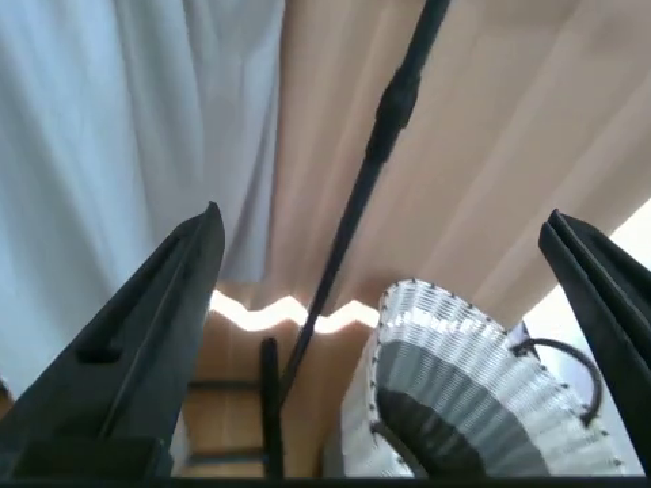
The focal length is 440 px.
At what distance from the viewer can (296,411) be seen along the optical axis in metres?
1.000

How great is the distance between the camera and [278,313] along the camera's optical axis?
3.708ft

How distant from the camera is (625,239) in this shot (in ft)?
3.032

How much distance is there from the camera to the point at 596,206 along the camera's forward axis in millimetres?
908

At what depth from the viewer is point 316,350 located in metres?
1.104

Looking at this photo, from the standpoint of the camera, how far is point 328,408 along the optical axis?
3.343 ft

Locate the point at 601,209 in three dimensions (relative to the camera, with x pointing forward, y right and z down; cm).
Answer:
(91.3, 59.8, -7.5)

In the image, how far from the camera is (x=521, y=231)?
967 millimetres

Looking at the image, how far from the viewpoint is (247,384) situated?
3.345 ft

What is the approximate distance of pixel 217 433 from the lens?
936 millimetres
